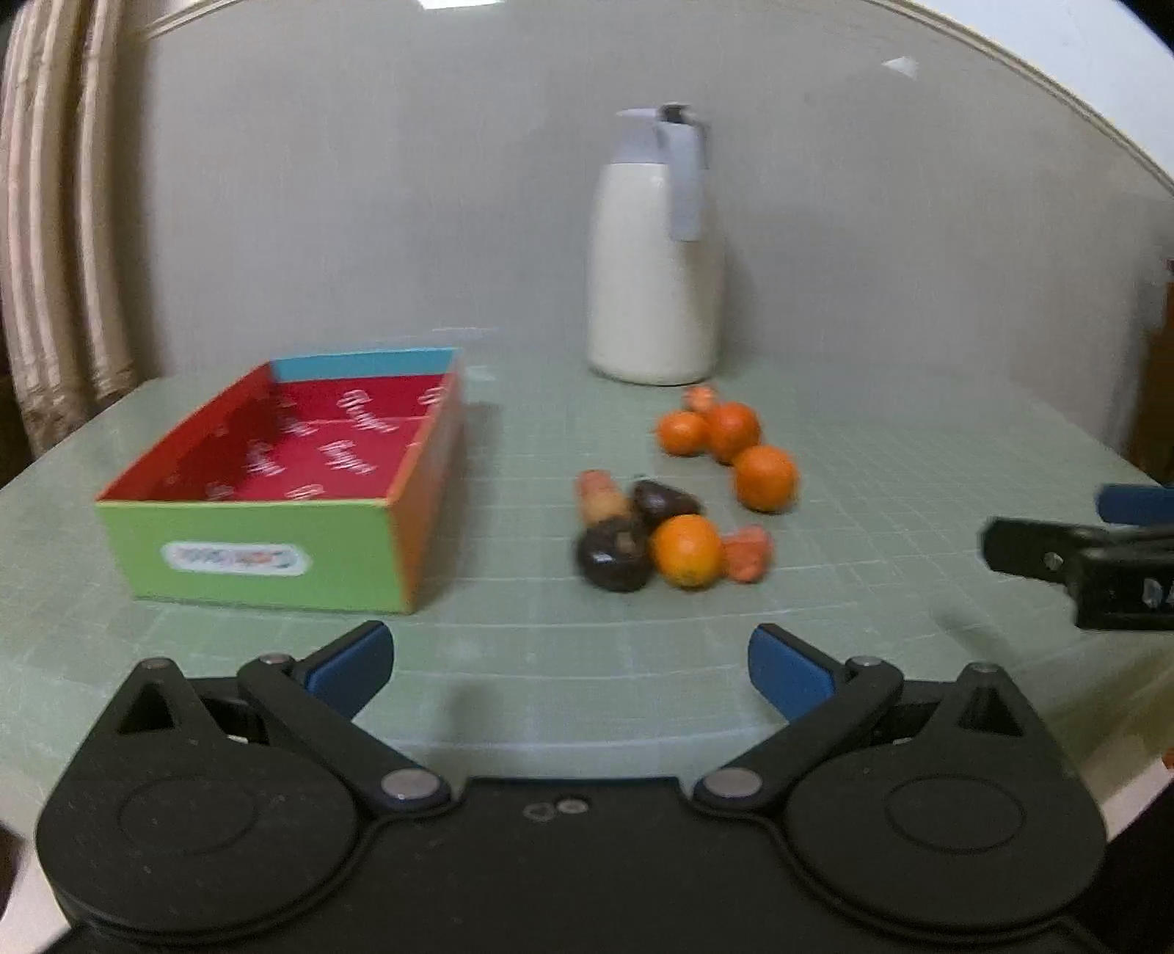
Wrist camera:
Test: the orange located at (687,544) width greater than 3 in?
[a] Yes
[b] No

b

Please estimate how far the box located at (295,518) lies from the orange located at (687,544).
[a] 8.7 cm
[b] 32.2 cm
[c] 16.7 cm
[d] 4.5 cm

c

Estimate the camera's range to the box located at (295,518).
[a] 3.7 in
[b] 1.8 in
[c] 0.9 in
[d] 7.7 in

d

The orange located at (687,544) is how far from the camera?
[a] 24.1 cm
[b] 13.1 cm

a

